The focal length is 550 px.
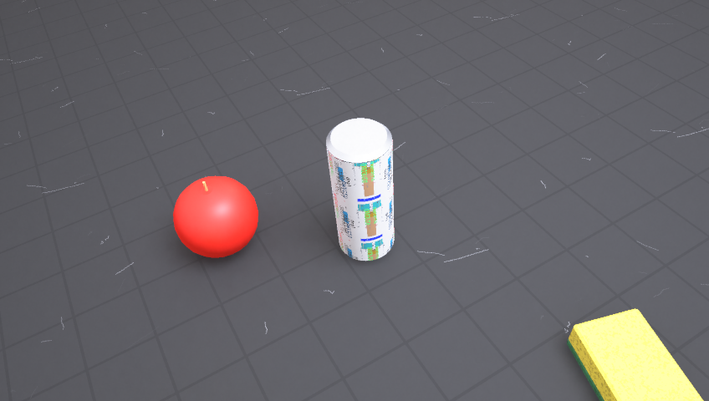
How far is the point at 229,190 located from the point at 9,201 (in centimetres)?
28.7

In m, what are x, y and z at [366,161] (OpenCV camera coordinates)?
(0.009, -0.030, 0.419)

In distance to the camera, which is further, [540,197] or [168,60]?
[168,60]

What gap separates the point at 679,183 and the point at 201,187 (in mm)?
473

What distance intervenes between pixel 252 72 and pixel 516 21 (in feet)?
1.26

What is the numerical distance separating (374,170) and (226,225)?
0.485ft

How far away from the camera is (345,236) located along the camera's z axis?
0.49 m

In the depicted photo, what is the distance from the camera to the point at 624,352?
408 millimetres

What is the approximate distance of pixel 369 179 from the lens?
1.420 ft

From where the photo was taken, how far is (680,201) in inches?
21.28

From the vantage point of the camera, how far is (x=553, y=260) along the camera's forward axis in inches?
19.79

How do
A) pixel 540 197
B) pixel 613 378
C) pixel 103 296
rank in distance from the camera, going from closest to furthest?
pixel 613 378, pixel 103 296, pixel 540 197

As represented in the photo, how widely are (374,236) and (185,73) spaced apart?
1.391 ft

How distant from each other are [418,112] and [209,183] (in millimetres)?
282

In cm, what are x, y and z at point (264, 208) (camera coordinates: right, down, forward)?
(-9.4, 0.8, 57.1)

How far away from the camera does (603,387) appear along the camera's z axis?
15.81 inches

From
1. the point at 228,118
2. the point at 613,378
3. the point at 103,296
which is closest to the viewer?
the point at 613,378

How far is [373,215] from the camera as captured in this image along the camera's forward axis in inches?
18.30

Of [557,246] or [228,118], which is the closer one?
[557,246]

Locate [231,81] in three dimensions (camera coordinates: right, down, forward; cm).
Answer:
(-16.6, -16.0, 73.5)

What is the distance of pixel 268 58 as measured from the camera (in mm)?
767

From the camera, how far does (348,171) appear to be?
42.8cm

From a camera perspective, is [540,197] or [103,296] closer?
[103,296]
